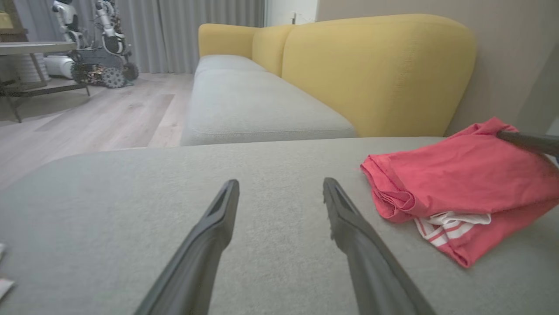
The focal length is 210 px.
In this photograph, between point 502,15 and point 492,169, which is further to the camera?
point 502,15

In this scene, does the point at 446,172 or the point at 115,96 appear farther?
the point at 115,96

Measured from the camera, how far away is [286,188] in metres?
0.304

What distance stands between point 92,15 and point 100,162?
3641 mm

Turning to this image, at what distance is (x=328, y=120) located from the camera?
2.371ft

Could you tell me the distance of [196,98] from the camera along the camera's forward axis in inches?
32.48

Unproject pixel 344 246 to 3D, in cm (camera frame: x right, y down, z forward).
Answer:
(2.4, 2.9, 7.9)

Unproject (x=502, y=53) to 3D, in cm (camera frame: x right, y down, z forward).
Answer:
(67.0, -34.3, 59.8)

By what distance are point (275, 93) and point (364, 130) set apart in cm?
39.3

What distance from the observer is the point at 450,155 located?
12.02 inches

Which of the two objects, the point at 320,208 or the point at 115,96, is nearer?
the point at 320,208

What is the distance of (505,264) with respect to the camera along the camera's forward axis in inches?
8.95

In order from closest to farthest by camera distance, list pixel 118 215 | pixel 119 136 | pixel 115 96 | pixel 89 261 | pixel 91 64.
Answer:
pixel 89 261, pixel 118 215, pixel 119 136, pixel 115 96, pixel 91 64

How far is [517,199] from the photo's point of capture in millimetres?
247

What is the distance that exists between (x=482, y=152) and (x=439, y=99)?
1.580 ft

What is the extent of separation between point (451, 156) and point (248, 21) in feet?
11.893

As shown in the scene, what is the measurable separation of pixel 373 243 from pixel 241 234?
0.187 metres

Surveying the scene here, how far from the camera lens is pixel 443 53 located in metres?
0.592

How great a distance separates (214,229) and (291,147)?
370mm

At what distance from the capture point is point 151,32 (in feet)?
9.404

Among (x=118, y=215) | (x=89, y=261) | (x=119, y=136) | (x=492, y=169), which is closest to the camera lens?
(x=89, y=261)

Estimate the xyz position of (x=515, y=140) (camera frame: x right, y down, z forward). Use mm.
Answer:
(336, -39, 286)

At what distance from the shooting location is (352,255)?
2.81 inches
